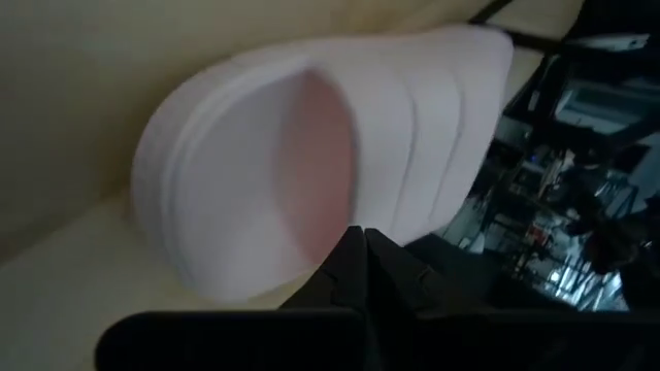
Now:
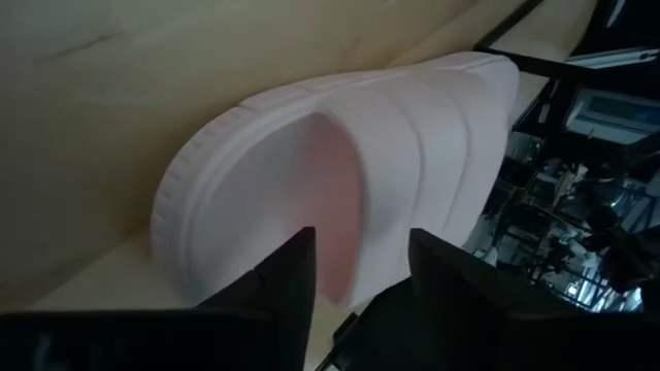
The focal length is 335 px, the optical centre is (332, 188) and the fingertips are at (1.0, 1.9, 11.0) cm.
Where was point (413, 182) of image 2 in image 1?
[405, 150]
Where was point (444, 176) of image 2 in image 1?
[437, 146]
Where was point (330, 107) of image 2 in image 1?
[321, 66]
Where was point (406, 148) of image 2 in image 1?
[399, 113]
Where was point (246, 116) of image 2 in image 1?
[234, 69]
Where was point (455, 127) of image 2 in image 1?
[450, 95]
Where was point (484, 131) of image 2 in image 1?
[478, 102]
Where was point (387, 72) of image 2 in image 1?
[380, 37]
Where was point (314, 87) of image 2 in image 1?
[306, 43]
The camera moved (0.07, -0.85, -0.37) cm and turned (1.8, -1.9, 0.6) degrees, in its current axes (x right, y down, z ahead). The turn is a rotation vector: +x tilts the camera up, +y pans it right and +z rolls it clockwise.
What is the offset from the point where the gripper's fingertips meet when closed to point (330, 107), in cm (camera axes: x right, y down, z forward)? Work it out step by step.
Same point in image 1: (321, 66)
Lens distortion: small
Without the rotation = (321, 66) rotated by (-1.8, 1.9, -0.6) degrees = (331, 78)
Parallax in y = 78 - 107 = -29 px
Pixels from centre = 78 - 188 = -110 px
Depth = (focal length * move down - pixels from centre * move ahead) / parallax = (335 * (-0.85) - (-110) * (-0.37)) / (-29) = (-284.75 - 40.7) / (-29) = -325.45 / (-29) = 11.2 cm
Right of the camera = (x - centre x) * depth / focal length = (330 - 332) * 11.2 / 335 = -0.1 cm
Down from the camera = (y - centre y) * depth / focal length = (107 - 188) * 11.2 / 335 = -2.7 cm
Offset = (right, down, depth) - fingertips = (-0.1, -2.7, 11.2) - (1.0, 1.9, 11.0) = (-1.1, -4.6, 0.2) cm
Between the fingers? no
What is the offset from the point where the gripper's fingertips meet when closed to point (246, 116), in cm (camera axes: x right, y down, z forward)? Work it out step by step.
Same point in image 1: (234, 69)
Lens distortion: small
Without the rotation = (234, 69) rotated by (-1.8, 1.9, -0.6) degrees = (246, 83)
Parallax in y = 83 - 116 = -33 px
Pixels from centre = 83 - 188 = -105 px
Depth = (focal length * move down - pixels from centre * move ahead) / parallax = (335 * (-0.85) - (-105) * (-0.37)) / (-33) = (-284.75 - 38.85) / (-33) = -323.6 / (-33) = 9.8 cm
Right of the camera = (x - centre x) * depth / focal length = (246 - 332) * 9.8 / 335 = -2.5 cm
Down from the camera = (y - centre y) * depth / focal length = (116 - 188) * 9.8 / 335 = -2.1 cm
Offset = (right, down, depth) - fingertips = (-2.5, -2.1, 9.8) - (1.0, 1.9, 11.0) = (-3.5, -4.0, -1.2) cm
Between the fingers? no
